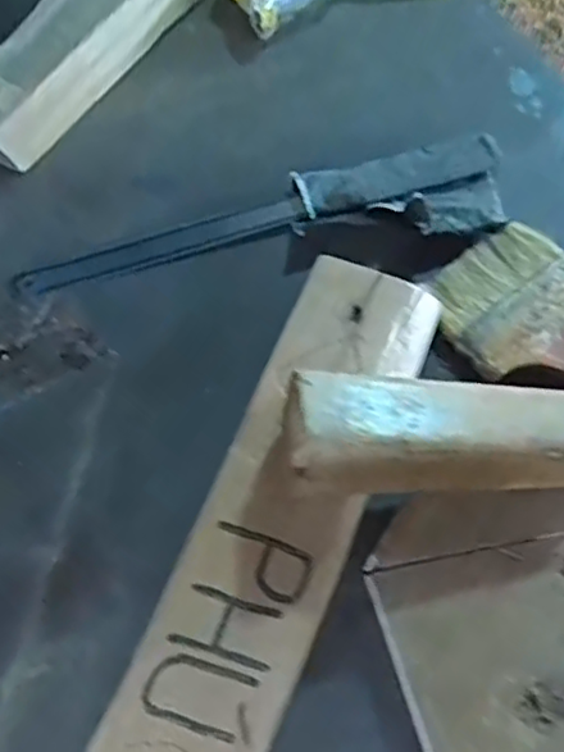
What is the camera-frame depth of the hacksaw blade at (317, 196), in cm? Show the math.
Opposite edges: (12, 281), (505, 212)
True size parallel to the image plane ≈ 30.0 cm
Size in pixels = √((505 − 12)² + (281 − 212)²) = 498 px
Focal length ≈ 770 px
Depth = focal length × true size / size in pixels = 770 × 30.0 / 498 = 46.4 cm
